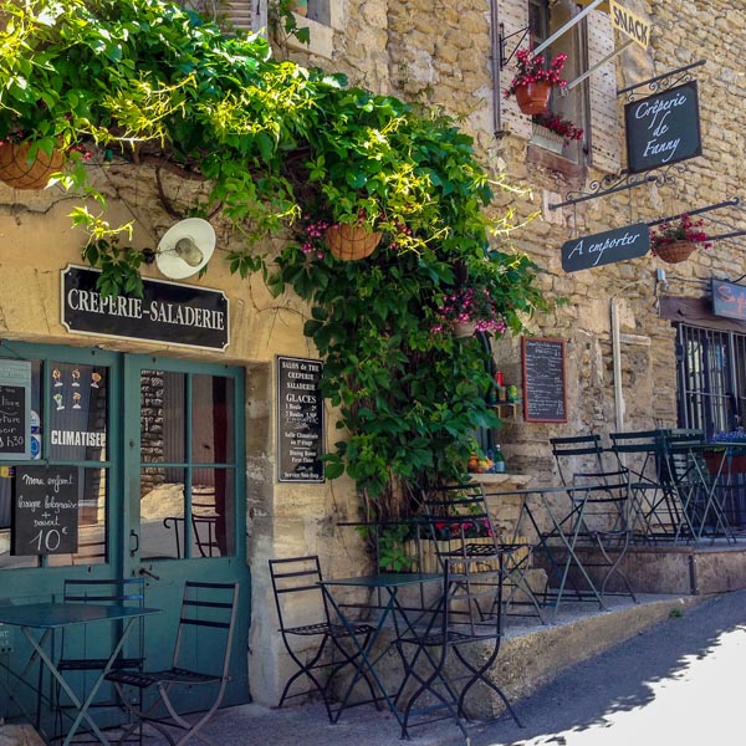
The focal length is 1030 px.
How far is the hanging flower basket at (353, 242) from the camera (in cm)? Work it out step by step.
Endpoints: (324, 239), (381, 239)
True size ≈ 29.3 cm
Size in pixels = 381 − 324 = 57 px
Depth = focal length × true size / size in pixels = 1030 × 29.3 / 57 = 529.5 cm
